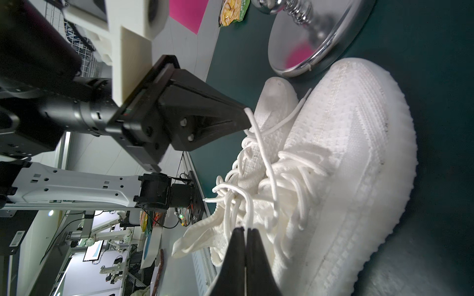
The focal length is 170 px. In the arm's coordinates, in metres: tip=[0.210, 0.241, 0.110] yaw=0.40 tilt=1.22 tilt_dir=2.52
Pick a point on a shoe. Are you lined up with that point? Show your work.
Shoe: pixel (277, 108)
Spot straight below the gripper: (280, 239)
Error right in the image ≈ -0.021 m
Error up in the image ≈ 0.132 m
Image right, in the arm's axes = (cos(yaw), sin(yaw)) = (cos(0.40), sin(0.40)) = (0.921, 0.389)
Image up, in the arm's axes = (-sin(yaw), cos(yaw)) = (-0.389, 0.921)
Move = error right × image right + error up × image up = -0.021 × (0.921, 0.389) + 0.132 × (-0.389, 0.921) = (-0.071, 0.113) m
Target = tip + move = (0.210, 0.241) + (-0.071, 0.113) = (0.139, 0.354) m
Distance to move = √((-0.071)² + 0.113²) = 0.133 m
Lined up (within 0.02 m)? 0.133 ≥ 0.02, so no
